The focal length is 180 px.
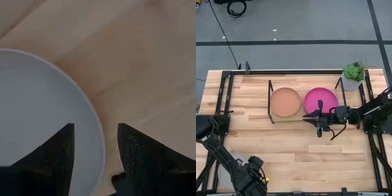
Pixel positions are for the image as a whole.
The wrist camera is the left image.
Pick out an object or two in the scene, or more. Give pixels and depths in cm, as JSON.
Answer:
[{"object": "pale grey plate", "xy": [8, 121], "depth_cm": 19.6}]

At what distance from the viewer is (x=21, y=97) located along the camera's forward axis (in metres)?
0.187

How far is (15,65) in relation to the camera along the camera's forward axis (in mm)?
177

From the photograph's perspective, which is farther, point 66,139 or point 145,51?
point 145,51

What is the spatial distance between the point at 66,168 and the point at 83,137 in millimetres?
116

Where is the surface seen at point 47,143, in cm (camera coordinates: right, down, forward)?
(-2.1, 1.9, 7.5)

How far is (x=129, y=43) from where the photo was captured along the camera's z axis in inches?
6.56

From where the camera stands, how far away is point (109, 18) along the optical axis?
0.161 m

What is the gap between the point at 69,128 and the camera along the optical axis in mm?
95

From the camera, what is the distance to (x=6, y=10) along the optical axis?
0.163m

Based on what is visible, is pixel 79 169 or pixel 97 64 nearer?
pixel 97 64

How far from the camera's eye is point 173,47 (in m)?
0.166

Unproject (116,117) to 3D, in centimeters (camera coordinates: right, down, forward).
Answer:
(1.9, 2.0, 18.9)

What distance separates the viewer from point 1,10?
0.536 feet

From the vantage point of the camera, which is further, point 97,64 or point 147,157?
point 97,64

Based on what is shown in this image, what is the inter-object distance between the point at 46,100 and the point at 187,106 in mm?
140

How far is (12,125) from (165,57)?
174 millimetres

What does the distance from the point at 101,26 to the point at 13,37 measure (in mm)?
86
